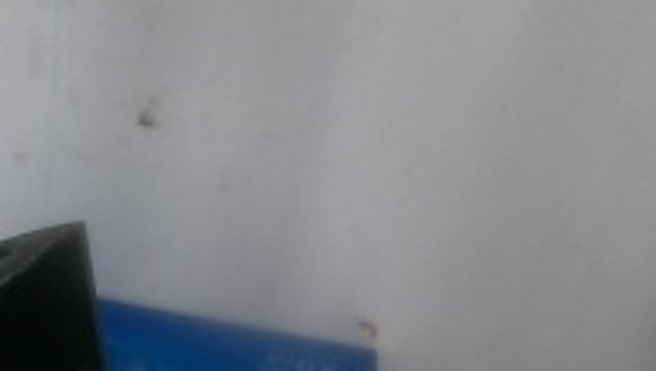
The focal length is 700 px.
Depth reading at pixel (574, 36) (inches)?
Maybe 11.4 inches.
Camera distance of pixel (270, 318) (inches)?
I'd say 12.8 inches.
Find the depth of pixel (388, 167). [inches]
I'd say 12.0 inches.
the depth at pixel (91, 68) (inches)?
It's about 11.8 inches away.
